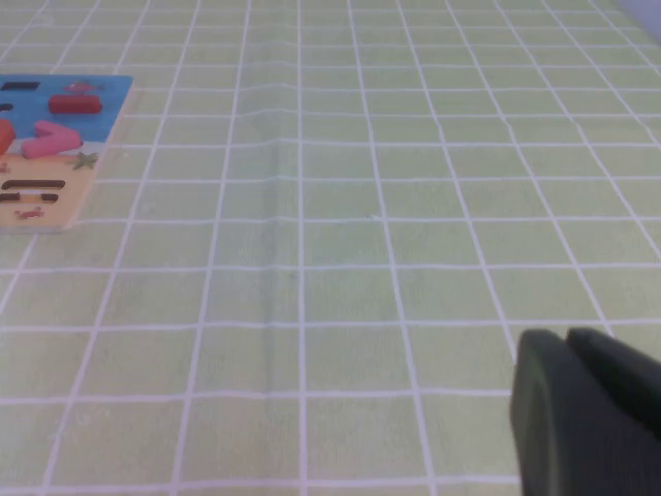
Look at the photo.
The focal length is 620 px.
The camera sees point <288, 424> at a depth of 25 cm.
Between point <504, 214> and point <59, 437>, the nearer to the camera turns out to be point <59, 437>.
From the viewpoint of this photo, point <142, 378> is 27 cm away.
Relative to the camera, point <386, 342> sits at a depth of 28 cm.
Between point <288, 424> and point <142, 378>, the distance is 7 cm.
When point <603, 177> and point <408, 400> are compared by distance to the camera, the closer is point <408, 400>.
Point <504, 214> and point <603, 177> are 8 cm apart.
